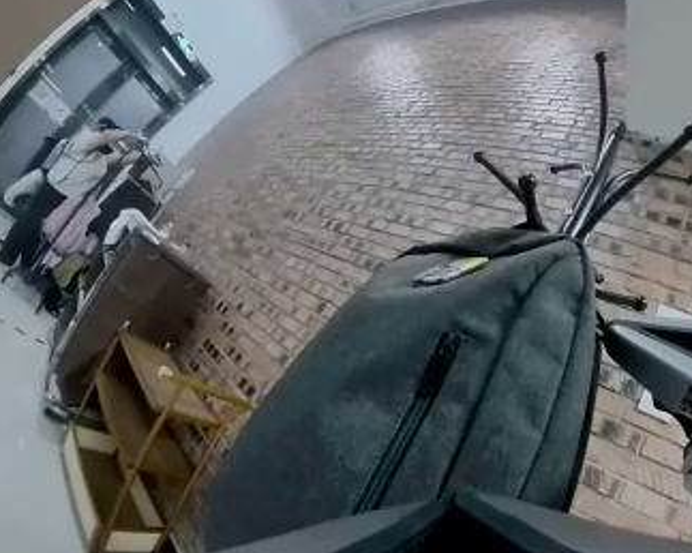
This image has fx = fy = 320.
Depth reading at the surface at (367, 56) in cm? 307.0 centimetres
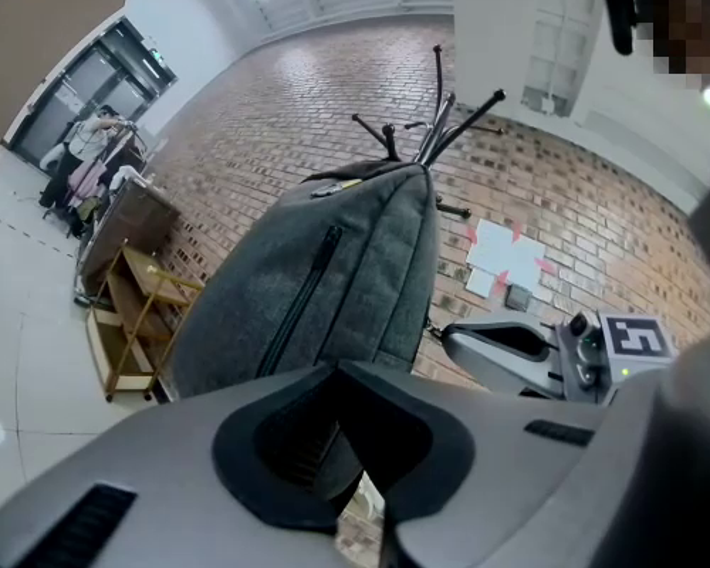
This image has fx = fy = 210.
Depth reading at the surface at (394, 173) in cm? 21.3 centimetres
